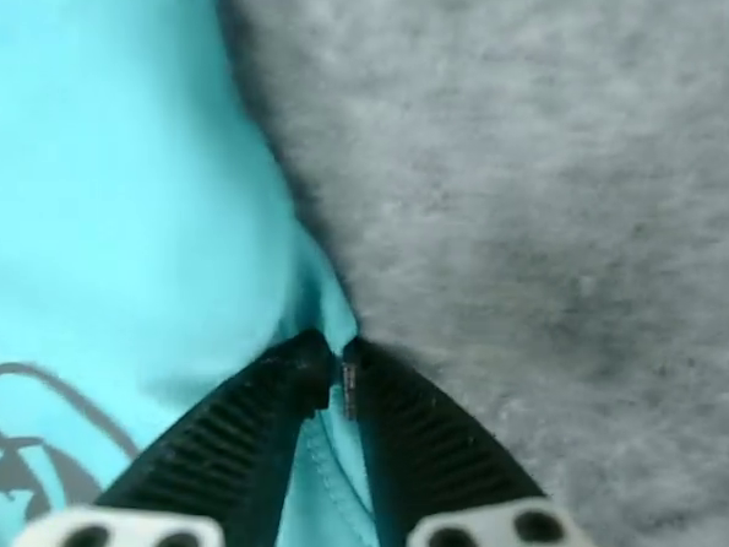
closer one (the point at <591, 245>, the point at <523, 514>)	point at <523, 514>
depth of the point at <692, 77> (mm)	88
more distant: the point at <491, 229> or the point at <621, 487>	point at <621, 487>
